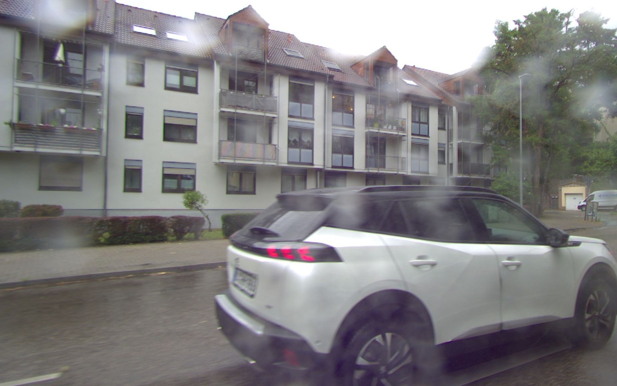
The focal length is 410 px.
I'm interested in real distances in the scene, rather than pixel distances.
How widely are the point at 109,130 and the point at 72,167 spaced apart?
243 centimetres

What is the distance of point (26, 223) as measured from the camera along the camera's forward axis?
476 inches

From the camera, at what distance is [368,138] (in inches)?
1160

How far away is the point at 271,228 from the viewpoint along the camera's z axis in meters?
2.50

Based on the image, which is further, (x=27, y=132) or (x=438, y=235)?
(x=27, y=132)

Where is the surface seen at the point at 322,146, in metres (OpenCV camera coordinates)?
(0.93, -2.78, 25.36)

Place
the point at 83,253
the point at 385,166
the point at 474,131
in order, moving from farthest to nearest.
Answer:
the point at 474,131, the point at 385,166, the point at 83,253

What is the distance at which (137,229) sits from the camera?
13579mm

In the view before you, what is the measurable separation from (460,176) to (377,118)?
1013 centimetres

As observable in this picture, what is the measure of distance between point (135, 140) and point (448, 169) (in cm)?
2295

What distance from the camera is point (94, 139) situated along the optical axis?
1996 cm

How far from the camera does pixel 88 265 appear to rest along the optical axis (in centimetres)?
931

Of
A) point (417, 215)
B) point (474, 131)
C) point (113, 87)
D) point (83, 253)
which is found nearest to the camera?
point (417, 215)

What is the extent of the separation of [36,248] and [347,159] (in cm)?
1906

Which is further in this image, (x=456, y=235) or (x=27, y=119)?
(x=27, y=119)

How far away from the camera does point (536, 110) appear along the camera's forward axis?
2675 cm

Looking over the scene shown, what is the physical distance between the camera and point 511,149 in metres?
28.8

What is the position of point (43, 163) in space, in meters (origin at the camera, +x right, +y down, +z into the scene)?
(-12.57, -1.36, 20.46)

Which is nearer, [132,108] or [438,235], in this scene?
[438,235]

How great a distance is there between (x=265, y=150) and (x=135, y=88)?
735 cm

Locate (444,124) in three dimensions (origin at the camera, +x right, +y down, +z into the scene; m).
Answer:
(11.19, -5.43, 32.39)

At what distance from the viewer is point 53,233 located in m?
12.5

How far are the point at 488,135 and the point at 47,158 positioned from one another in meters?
28.0
